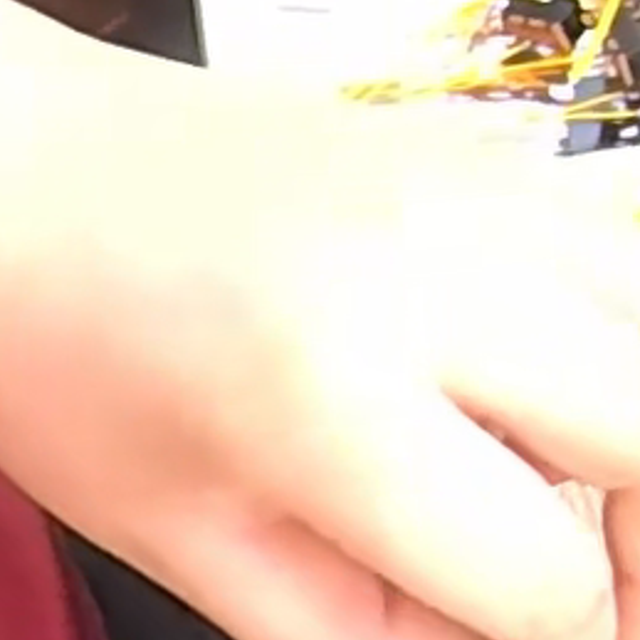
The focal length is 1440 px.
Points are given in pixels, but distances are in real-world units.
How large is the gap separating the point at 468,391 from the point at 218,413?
3.4 cm

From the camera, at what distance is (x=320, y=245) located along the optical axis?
0.630 ft

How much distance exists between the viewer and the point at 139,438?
7.80 inches

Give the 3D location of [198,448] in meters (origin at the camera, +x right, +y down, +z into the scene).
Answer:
(-0.016, 0.017, 0.193)

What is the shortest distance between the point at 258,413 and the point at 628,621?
7.5 cm

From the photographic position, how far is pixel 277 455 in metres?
0.189

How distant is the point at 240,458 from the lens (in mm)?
191

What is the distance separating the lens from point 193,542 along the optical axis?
0.217 m

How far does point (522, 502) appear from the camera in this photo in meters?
0.197

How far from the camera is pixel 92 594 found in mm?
350

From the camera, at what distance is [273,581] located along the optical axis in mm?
220

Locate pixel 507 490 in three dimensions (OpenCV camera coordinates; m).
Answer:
(0.025, 0.023, 0.197)

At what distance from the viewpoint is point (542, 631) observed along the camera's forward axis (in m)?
0.198

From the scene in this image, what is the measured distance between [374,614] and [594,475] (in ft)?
0.141

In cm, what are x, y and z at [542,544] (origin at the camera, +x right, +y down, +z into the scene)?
(3.0, 3.0, 19.7)

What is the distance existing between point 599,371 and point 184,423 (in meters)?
0.058
